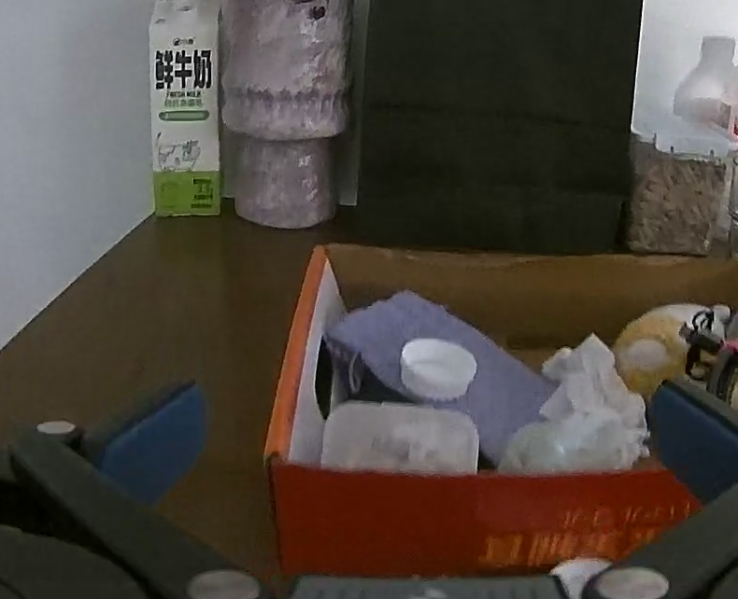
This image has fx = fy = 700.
- The yellow plush toy seen at column 660, row 334 — depth, in millimetres?
- 387 mm
- Could you work out the distance between the spot at column 577, row 301 and the white-capped plastic bottle seen at column 402, row 439, in millimetres?
- 243 mm
- What depth does the camera see the milk carton seen at column 187, row 102 at, in millimetres?
- 669 mm
- So is the black paper bag seen at column 501, row 75 further from the camera than 1500 mm, would you say?
- No
- Roughly how far is the orange cardboard box seen at column 474, row 508 from the spot at column 218, row 189 in the actual scene, in millimetres?
- 525 mm
- Estimate the camera's range to the orange cardboard box seen at column 474, row 508. Report lengths in millimetres.
- 270 mm
- Depth of the white-capped plastic bottle seen at column 402, row 439 from the viewer, in millimetres?
- 281 mm
- Give me the depth of the purple cloth seen at column 389, row 329. Report lengths in millimetres.
- 416 mm
